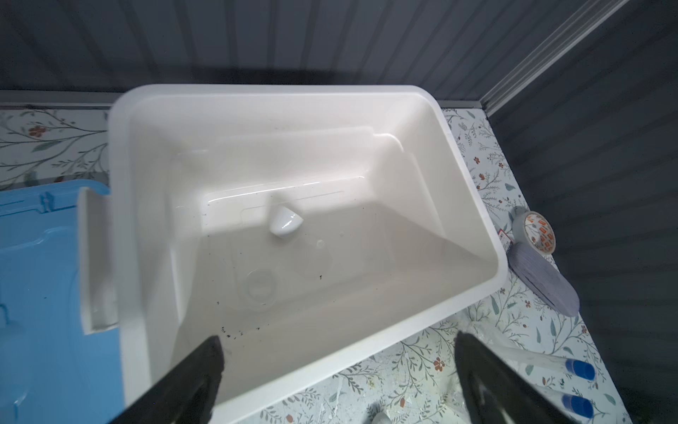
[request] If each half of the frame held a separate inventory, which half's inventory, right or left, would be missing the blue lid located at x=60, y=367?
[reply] Right
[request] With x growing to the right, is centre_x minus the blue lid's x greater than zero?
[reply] Yes
